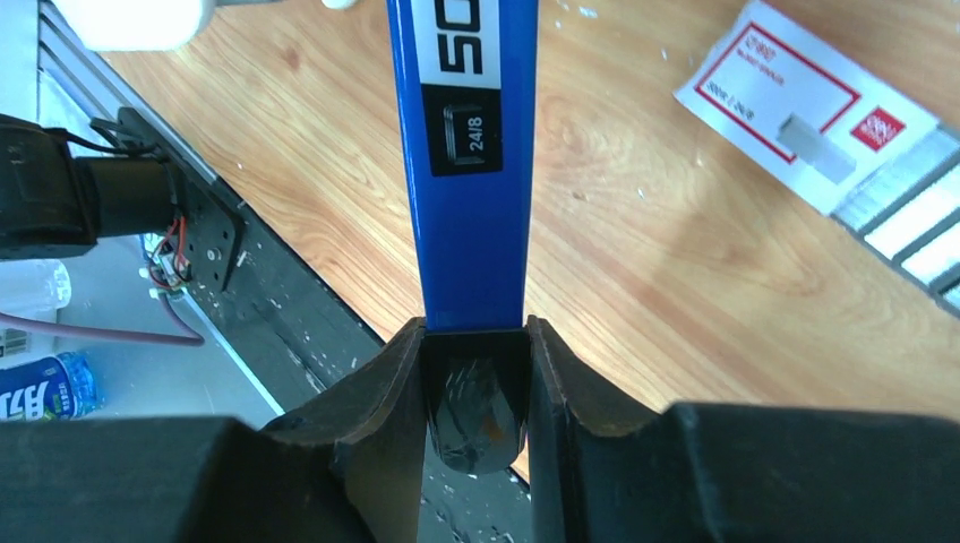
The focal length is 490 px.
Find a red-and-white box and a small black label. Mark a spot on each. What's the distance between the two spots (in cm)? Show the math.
Red-and-white box: at (802, 108), depth ≈ 15.8 cm
Small black label: at (461, 108), depth ≈ 8.9 cm
Difference in the image plane ≈ 11.2 cm
Depth difference = 15.8 - 8.9 = 6.9 cm
Straight-line distance = √(difference in the image plane² + depth difference²) = √(11.2² + 6.9²) = 13.2 cm
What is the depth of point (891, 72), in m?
0.153
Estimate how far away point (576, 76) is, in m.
0.210
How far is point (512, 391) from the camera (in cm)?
12.5
